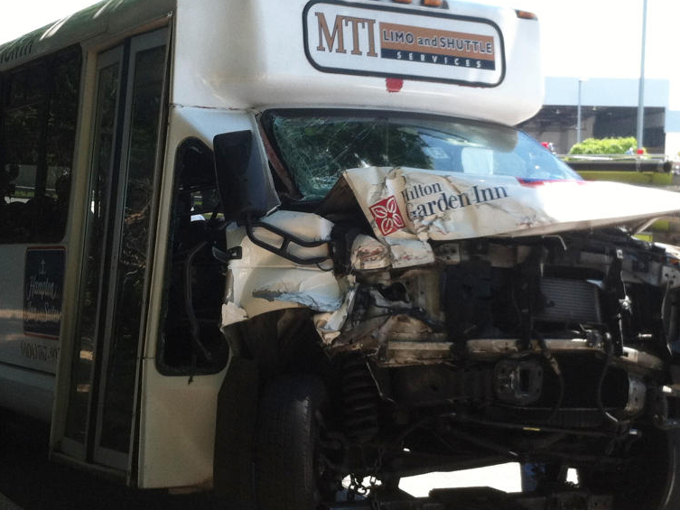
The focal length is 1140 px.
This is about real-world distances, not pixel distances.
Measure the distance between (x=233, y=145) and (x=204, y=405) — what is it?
1376 millimetres

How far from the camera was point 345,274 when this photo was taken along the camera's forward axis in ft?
15.9

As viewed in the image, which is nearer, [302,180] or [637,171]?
[302,180]

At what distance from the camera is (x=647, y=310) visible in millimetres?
5176

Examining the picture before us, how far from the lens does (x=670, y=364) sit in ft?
16.8

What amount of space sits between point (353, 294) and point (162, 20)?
2.12 metres

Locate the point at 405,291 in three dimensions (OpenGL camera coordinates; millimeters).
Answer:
(279, -153, -4827)

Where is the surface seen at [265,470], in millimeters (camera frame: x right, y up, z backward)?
(-321, -924, -4882)

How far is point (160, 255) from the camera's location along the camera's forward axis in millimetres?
5680

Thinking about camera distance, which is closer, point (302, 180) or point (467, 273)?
point (467, 273)

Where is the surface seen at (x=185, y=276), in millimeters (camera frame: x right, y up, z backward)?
(-738, -104, -5427)

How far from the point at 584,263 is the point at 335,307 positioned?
1103 mm

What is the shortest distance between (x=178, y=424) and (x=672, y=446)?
2441 mm

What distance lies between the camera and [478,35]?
690cm

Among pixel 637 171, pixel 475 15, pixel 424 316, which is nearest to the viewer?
pixel 424 316

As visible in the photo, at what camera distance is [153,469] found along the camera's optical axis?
18.3 feet

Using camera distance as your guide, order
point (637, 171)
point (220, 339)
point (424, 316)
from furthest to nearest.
point (637, 171)
point (220, 339)
point (424, 316)

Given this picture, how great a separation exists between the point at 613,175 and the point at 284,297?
43.8 ft

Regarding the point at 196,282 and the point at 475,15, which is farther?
the point at 475,15

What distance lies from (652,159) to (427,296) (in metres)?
13.7

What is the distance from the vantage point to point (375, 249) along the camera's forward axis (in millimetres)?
4767

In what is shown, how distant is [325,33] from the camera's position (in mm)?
6281

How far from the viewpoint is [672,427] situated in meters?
5.28
